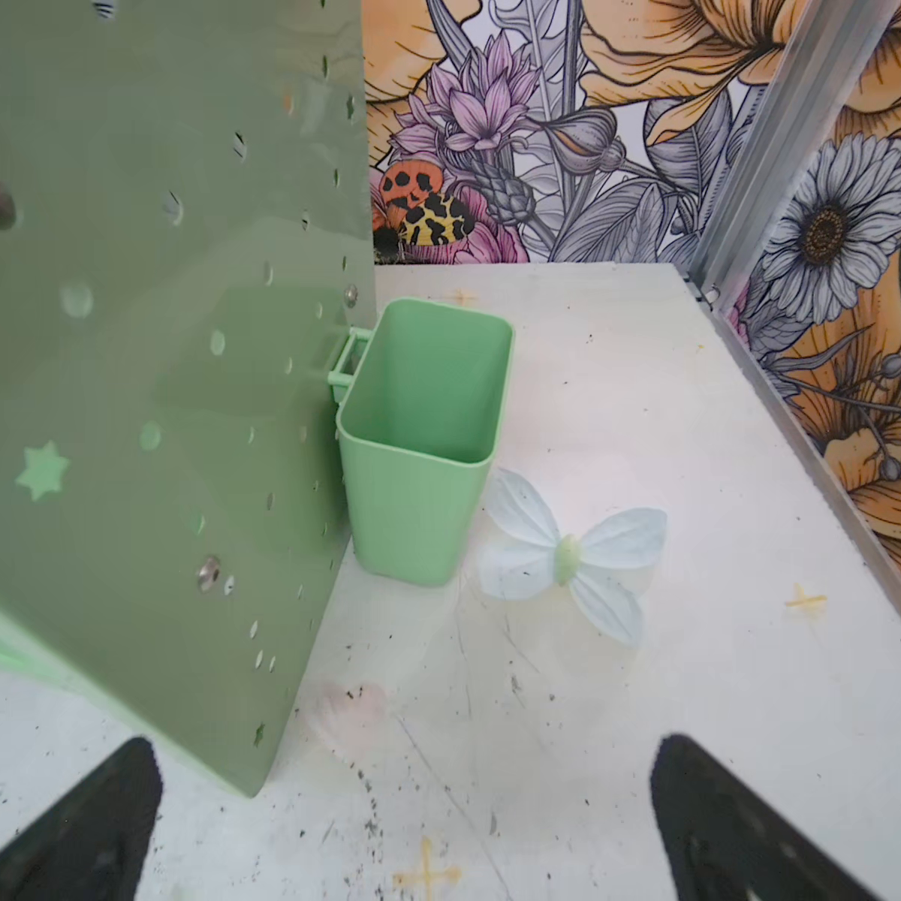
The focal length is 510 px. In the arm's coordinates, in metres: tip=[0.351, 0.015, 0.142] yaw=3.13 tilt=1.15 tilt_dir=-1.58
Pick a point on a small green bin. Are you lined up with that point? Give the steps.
Small green bin: at (422, 402)
Where the gripper would land, going straight down: (400, 848)
Error right in the picture: about 0.012 m
Error up in the picture: about 0.186 m
Picture right, in the arm's axes = (cos(yaw), sin(yaw)) = (cos(3.13), sin(3.13)) = (-1.000, 0.012)
Picture up, in the arm's axes = (-sin(yaw), cos(yaw)) = (-0.012, -1.000)
Move = error right * picture right + error up * picture up = 0.012 * (-1.000, 0.012) + 0.186 * (-0.012, -1.000) = (-0.014, -0.186) m
Goal = tip + move = (0.351, 0.015) + (-0.014, -0.186) = (0.337, -0.171) m
Length of the move = sqrt((-0.014)^2 + (-0.186)^2) = 0.187 m
Lined up (within 0.02 m)? 0.187 >= 0.02, so no
